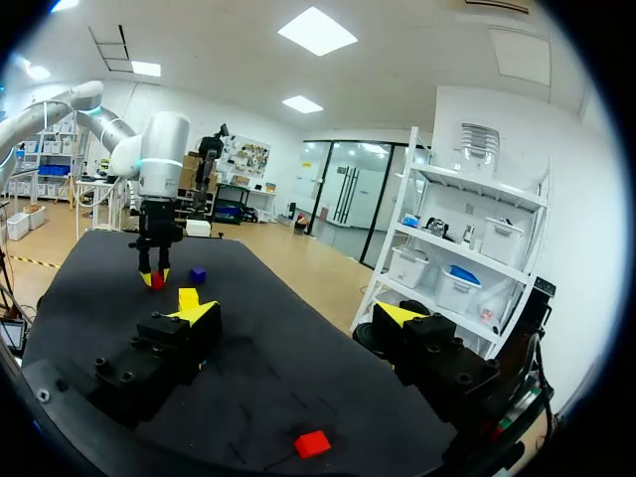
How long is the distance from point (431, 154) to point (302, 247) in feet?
8.432

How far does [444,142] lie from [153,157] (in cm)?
205.1

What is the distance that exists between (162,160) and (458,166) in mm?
1519

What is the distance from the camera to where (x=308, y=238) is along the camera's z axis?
434.6 centimetres

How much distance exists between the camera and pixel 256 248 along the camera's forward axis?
3.021 metres

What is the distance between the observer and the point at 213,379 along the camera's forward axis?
0.783 ft

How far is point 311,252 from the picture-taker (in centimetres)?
347.1

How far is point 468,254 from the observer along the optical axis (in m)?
1.018

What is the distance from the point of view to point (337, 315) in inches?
72.97

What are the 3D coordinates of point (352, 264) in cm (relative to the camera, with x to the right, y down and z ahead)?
(81.1, 56.2, 340.3)

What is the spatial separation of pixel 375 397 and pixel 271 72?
330.6 cm

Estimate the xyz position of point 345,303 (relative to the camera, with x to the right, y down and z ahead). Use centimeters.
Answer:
(44.6, 77.4, 211.8)

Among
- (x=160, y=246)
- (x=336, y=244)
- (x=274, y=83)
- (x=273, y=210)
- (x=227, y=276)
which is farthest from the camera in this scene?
(x=273, y=210)

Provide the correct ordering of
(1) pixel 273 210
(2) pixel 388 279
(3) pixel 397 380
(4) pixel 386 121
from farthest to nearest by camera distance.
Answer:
(1) pixel 273 210, (4) pixel 386 121, (2) pixel 388 279, (3) pixel 397 380

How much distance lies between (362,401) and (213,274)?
0.493 metres

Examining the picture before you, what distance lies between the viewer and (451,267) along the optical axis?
124.8 centimetres

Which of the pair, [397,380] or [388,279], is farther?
[388,279]

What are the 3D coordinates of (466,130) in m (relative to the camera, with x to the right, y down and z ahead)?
(1.138, -0.701, 1.007)

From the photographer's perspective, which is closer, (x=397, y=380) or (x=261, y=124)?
(x=397, y=380)

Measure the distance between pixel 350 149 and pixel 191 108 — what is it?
3310 mm

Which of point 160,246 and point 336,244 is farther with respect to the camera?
point 336,244

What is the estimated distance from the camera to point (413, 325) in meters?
0.069

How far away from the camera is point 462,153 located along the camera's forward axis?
107.2 cm
